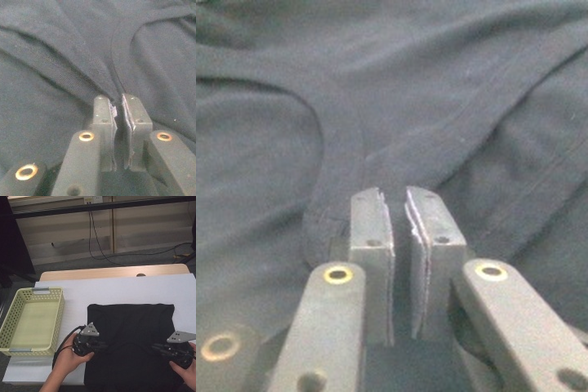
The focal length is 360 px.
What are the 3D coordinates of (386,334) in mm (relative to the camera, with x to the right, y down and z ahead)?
(-1, 32, 81)

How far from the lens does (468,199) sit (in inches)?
4.26

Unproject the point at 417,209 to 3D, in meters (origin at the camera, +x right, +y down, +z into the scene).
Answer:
(0.006, 0.004, 0.092)

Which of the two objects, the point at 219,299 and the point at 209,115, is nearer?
the point at 219,299

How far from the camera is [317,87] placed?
0.493 feet

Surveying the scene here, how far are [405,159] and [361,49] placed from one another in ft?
0.26

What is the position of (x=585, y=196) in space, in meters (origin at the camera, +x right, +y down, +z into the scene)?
(0.068, 0.000, 0.132)

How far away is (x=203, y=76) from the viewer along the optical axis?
163 millimetres

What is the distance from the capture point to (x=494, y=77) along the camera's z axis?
0.15 meters

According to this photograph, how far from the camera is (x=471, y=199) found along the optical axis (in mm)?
108

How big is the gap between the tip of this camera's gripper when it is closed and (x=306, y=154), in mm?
42

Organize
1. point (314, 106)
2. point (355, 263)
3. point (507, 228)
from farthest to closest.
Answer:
1. point (314, 106)
2. point (507, 228)
3. point (355, 263)

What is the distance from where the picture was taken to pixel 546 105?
0.479 feet

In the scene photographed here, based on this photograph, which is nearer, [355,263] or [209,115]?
[355,263]

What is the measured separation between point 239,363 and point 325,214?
0.06 metres

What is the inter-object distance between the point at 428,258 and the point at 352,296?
2.2cm

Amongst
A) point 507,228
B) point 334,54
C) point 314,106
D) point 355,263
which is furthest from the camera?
point 334,54

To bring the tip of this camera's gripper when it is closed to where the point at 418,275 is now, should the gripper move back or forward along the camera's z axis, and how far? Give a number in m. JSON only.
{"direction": "back", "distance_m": 0.028}

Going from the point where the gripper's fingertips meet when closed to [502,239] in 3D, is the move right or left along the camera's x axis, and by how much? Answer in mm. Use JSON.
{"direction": "right", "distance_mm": 31}

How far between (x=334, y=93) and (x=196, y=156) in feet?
0.20

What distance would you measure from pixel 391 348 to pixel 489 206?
48mm

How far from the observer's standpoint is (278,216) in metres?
0.11

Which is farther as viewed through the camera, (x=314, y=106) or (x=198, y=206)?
(x=314, y=106)

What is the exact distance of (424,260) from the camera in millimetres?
81

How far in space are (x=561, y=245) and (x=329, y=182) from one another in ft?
0.25

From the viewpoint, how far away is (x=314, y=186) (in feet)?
0.38

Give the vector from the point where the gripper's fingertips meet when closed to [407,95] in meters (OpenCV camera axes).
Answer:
(0.008, -0.051, 0.037)
